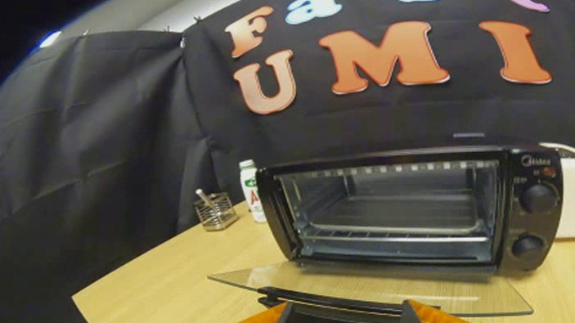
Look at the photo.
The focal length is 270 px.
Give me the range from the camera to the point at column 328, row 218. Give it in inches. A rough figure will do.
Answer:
Approximately 16 inches.
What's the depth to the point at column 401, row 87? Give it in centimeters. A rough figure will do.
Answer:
Approximately 73 centimeters.
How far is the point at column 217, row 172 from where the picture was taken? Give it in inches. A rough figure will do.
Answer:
Approximately 53 inches.
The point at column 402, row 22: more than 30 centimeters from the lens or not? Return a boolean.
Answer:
True
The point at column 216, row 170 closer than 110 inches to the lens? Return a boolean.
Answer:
True
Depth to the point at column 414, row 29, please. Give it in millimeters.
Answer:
Approximately 643 millimeters.
